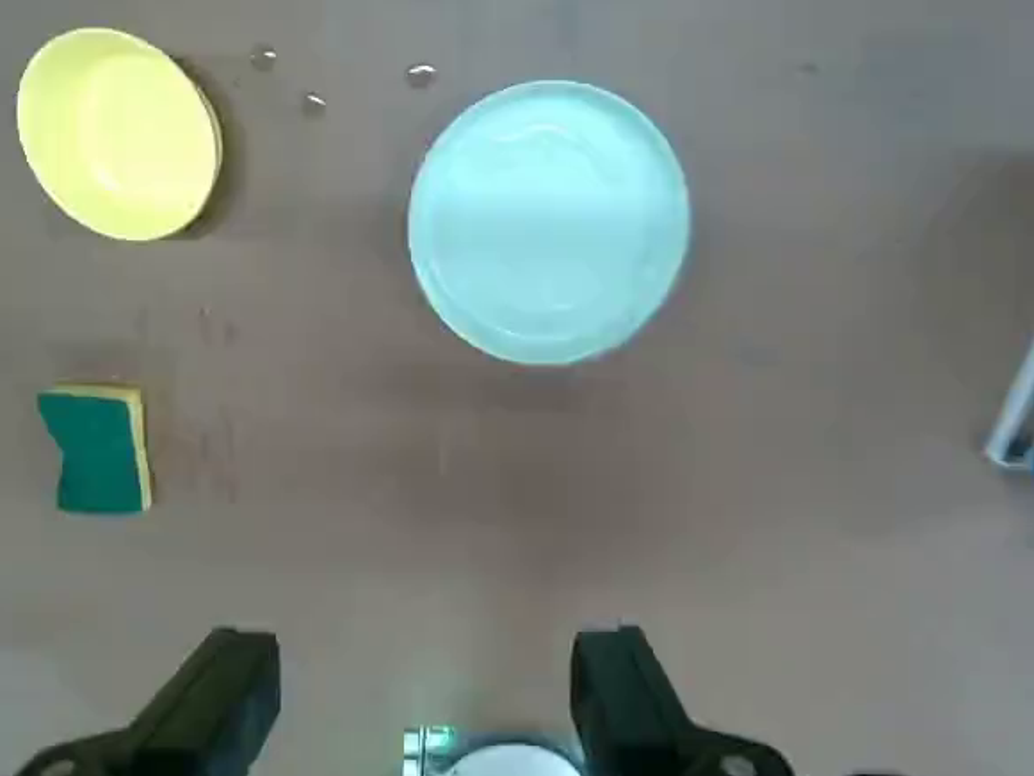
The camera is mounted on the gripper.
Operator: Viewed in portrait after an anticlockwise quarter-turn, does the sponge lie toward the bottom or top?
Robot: bottom
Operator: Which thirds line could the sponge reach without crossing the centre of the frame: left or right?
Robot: left
